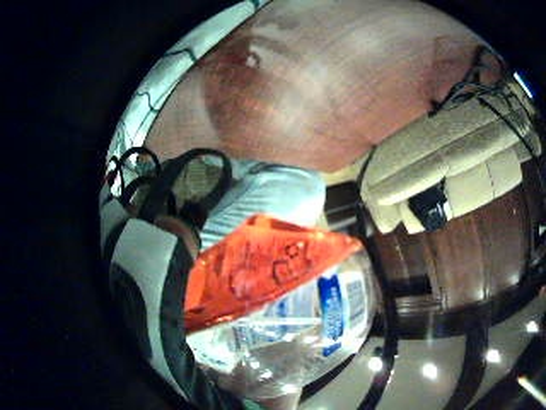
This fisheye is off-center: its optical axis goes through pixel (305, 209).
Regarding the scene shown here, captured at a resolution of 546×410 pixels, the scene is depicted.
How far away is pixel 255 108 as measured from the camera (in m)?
0.114

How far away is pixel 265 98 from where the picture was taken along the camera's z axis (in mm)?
106

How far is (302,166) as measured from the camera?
0.254 m
